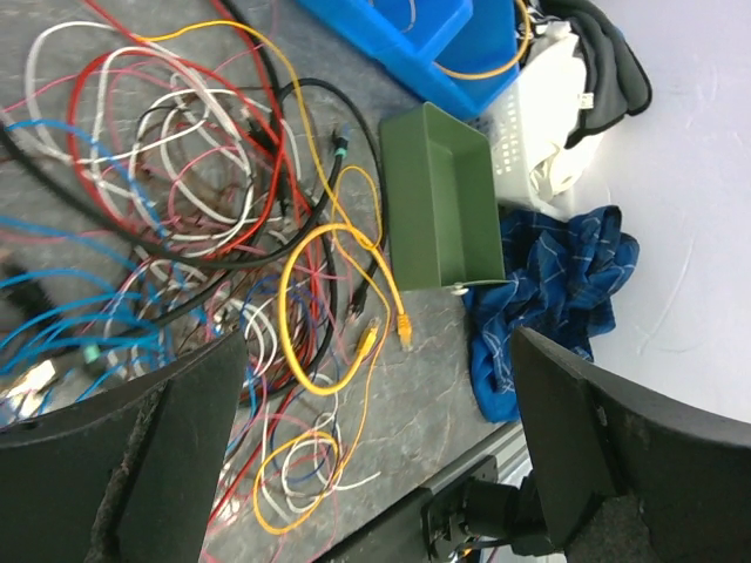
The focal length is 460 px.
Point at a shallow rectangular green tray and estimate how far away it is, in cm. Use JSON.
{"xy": [424, 134], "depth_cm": 47.2}
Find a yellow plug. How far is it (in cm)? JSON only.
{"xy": [403, 319], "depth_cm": 49.2}
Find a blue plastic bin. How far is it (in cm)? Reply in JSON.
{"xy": [486, 47], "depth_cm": 59.6}
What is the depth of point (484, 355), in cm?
62.5
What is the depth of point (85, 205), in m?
0.237
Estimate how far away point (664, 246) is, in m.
0.722
